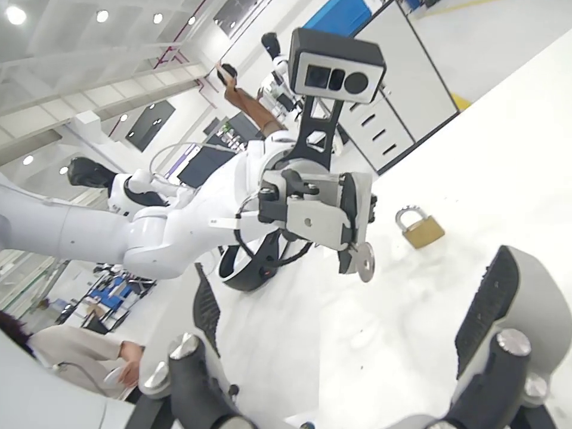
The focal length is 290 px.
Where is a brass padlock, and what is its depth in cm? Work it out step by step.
Position in the image: (424, 232)
Edge pixels: (405, 236), (429, 216)
Apparent span = √((429 − 405)² + (236 − 216)²) = 31 px
Real span ≈ 3.8 cm
Depth = focal length × real span ÷ apparent span = 290 × 3.8 ÷ 31 = 35.5 cm
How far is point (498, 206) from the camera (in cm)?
31.6
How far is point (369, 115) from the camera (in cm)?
187.5
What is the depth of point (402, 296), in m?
0.335
